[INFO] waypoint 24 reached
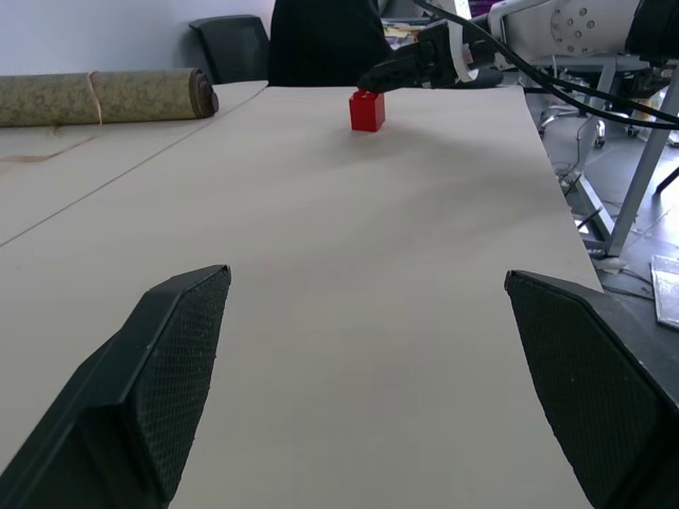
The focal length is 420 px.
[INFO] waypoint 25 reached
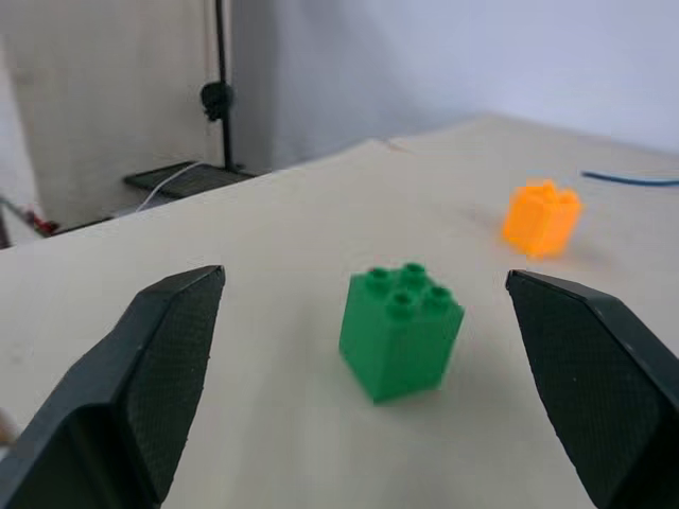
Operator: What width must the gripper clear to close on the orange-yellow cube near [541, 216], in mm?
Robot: About 43 millimeters
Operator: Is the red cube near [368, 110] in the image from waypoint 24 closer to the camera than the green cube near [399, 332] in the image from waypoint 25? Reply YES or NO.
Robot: NO
